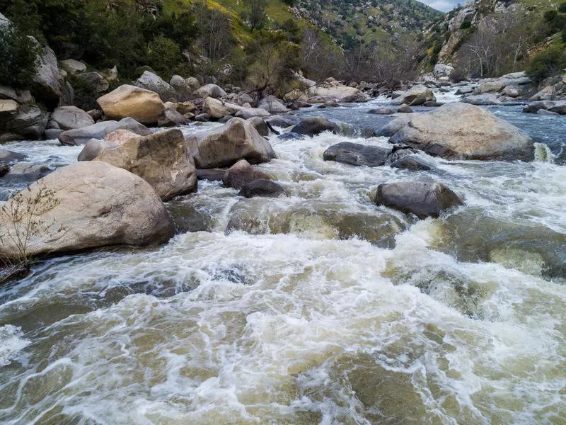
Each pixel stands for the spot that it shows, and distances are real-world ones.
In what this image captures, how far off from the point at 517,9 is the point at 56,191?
268ft

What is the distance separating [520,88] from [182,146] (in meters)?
36.3

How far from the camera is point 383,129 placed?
1661 centimetres

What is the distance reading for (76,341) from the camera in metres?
4.46

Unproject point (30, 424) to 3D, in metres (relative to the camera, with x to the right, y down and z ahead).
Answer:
(-2.31, 1.94, 3.36)

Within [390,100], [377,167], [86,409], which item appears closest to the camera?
[86,409]

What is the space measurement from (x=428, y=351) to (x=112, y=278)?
15.5 ft

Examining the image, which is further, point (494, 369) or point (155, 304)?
point (155, 304)

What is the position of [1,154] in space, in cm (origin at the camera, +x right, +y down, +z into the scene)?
(-913, -189, 1187)

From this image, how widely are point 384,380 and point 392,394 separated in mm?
206

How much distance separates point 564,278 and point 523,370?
2.61 metres

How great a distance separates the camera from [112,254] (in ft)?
21.8

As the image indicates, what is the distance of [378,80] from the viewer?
171 ft

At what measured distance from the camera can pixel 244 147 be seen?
11.5 m

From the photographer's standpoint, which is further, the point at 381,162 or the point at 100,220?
the point at 381,162

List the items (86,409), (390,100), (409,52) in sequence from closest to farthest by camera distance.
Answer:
(86,409) → (390,100) → (409,52)

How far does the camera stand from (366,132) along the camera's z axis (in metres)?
16.9

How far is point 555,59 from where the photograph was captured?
3394cm

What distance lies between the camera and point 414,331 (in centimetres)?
476

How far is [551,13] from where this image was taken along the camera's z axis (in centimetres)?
5166

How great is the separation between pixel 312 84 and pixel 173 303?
40.1 m

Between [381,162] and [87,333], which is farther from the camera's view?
[381,162]

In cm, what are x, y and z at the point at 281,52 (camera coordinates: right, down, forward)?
(-10, -1498, 3441)
